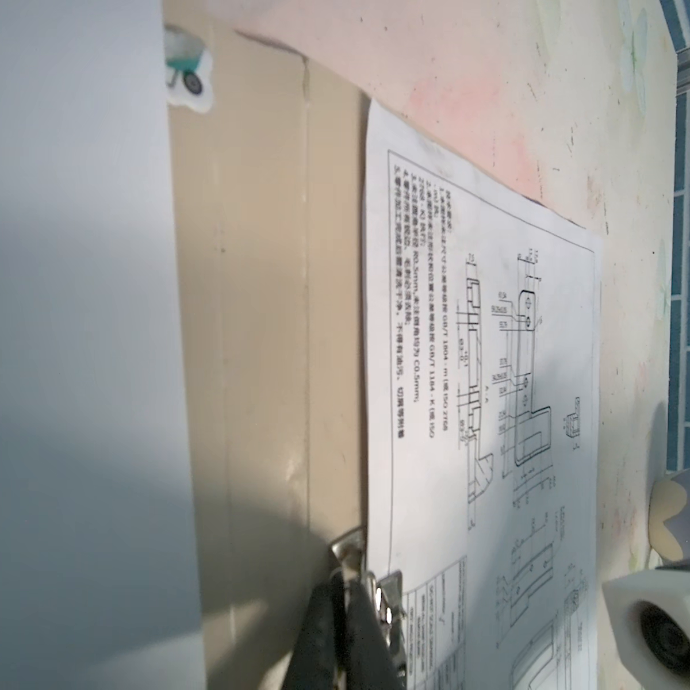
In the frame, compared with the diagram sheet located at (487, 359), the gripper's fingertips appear lower.
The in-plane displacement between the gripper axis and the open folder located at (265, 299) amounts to 0.015m to the left and 0.063m up.
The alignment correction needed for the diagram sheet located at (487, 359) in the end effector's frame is 0.061m to the right and 0.024m up.
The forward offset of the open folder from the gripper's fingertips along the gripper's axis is 0.021m.
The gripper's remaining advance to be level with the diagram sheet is 0.076m.
